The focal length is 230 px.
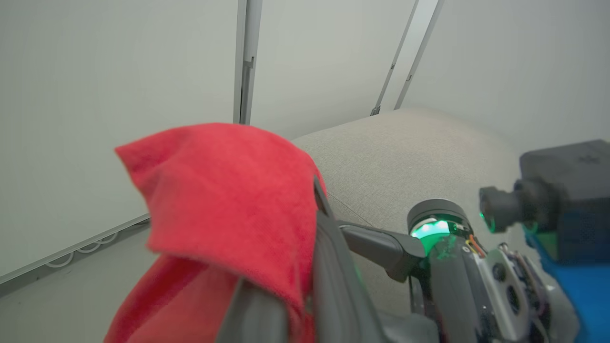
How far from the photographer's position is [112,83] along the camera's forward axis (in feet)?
1.503

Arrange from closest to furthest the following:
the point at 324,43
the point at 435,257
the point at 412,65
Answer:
the point at 435,257 < the point at 324,43 < the point at 412,65

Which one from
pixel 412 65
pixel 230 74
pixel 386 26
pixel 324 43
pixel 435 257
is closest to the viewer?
pixel 435 257

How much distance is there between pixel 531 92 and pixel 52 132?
165.1 cm

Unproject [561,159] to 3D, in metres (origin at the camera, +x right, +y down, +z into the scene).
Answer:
(0.083, -0.002, 0.071)

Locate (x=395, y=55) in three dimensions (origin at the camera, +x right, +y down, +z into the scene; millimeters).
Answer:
(556, -674, 1416)

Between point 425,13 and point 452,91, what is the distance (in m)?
0.451

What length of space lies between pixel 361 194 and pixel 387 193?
0.054m

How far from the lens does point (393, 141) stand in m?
0.682

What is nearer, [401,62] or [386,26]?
[386,26]

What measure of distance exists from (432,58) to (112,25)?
141.7 centimetres

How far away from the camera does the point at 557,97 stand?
95.8cm

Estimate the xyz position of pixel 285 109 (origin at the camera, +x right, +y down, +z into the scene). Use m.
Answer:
(-0.075, -0.221, 0.917)

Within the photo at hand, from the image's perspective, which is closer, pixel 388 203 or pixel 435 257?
pixel 435 257

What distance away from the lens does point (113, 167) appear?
535 millimetres

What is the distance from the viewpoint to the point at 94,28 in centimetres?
39.6

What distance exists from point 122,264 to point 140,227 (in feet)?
0.424

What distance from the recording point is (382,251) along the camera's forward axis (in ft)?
0.435

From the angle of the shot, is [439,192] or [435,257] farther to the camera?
[439,192]

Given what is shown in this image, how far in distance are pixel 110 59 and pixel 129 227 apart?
1.667 ft

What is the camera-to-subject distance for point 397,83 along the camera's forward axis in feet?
4.812

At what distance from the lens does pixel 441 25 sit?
1201mm

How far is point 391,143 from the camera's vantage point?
0.674m
